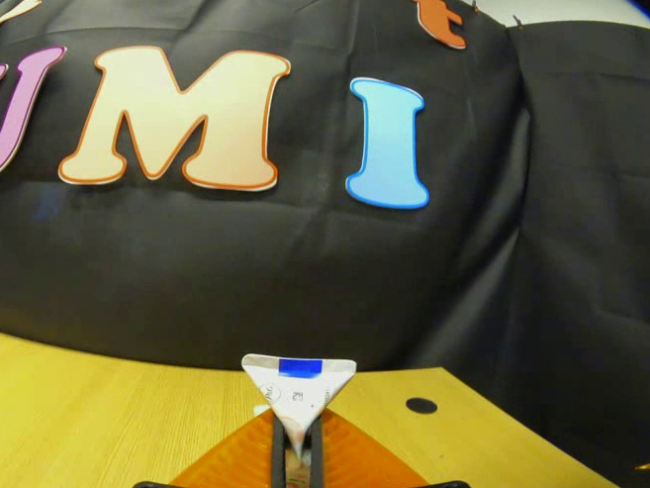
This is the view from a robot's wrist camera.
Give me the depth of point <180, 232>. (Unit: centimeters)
About 42.8 centimeters.
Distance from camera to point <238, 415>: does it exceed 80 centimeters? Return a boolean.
false
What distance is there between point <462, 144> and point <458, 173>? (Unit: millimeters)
That's roughly 77 millimeters.
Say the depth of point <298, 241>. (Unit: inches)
I'd estimate 18.9 inches.
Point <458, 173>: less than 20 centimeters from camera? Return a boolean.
false
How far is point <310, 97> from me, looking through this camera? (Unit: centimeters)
Close to 48.9 centimeters.
